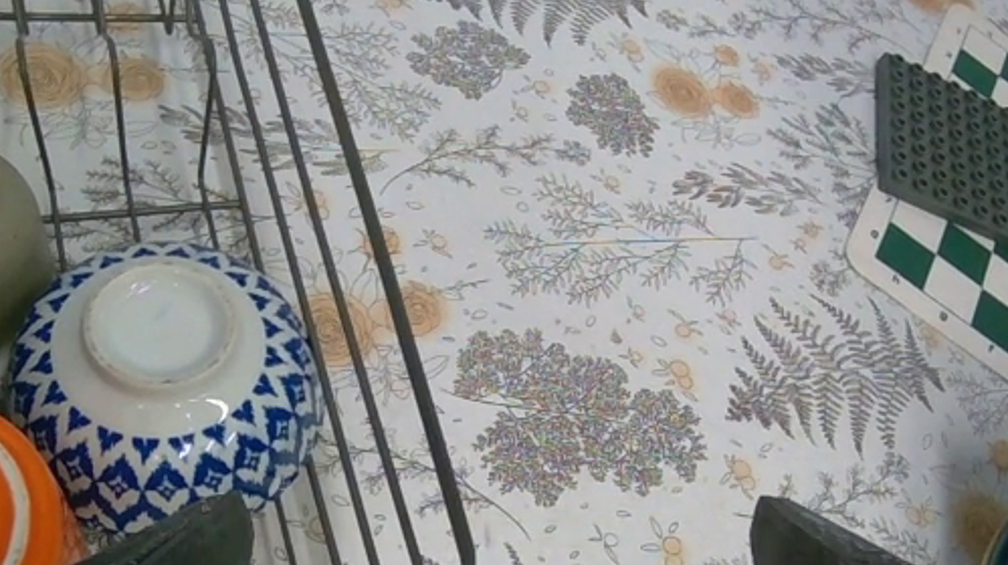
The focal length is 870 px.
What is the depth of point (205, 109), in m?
0.42
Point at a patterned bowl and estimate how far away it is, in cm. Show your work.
Pixel: (164, 376)
Endpoints: (12, 411), (312, 356)
Span in the image = sqrt((312 - 12)^2 + (411 - 356)^2) = 305 px
Actual span ≈ 10.1 cm
Depth = focal length * actual span / span in the image = 870 * 10.1 / 305 = 28.8 cm
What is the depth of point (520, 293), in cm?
43.9
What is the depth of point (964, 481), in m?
0.48
